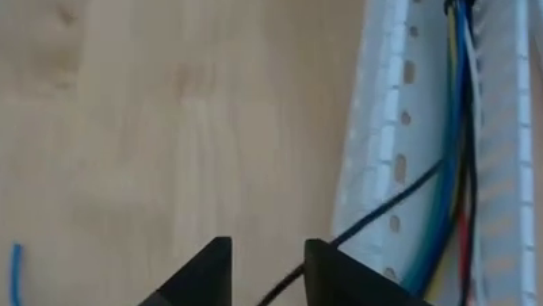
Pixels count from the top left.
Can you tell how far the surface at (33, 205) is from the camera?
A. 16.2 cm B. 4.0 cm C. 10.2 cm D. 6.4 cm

A.

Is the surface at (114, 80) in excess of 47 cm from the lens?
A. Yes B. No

B.

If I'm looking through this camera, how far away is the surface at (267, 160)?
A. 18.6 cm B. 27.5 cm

A.

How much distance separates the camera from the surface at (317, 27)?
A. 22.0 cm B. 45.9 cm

A.

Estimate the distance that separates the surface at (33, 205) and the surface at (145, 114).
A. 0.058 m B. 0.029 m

A.

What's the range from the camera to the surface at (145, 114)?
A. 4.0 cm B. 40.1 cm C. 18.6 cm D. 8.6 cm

C.

